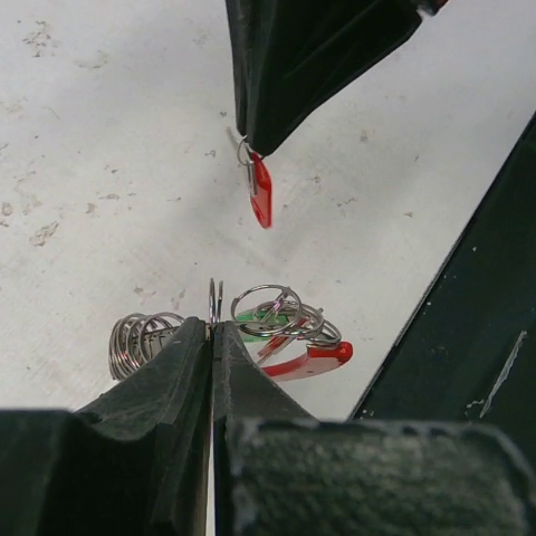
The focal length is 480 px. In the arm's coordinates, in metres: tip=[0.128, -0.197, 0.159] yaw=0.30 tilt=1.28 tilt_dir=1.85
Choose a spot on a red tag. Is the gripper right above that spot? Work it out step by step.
Red tag: pixel (261, 175)
Spot straight below the gripper: (197, 398)
Offset right in the picture ≈ 0.025 m
Offset up in the picture ≈ 0.095 m
Picture right, in the arm's axes = (cos(yaw), sin(yaw)) = (cos(0.30), sin(0.30)) = (0.955, 0.296)
Picture up, in the arm's axes = (-sin(yaw), cos(yaw)) = (-0.296, 0.955)
Move = offset right × picture right + offset up × picture up = 0.025 × (0.955, 0.296) + 0.095 × (-0.296, 0.955) = (-0.004, 0.098) m
Target = tip + move = (0.128, -0.197) + (-0.004, 0.098) = (0.124, -0.099) m
Distance to move = √((-0.004)² + 0.098²) = 0.098 m
Lined up (within 0.02 m)? 0.098 ≥ 0.02, so no
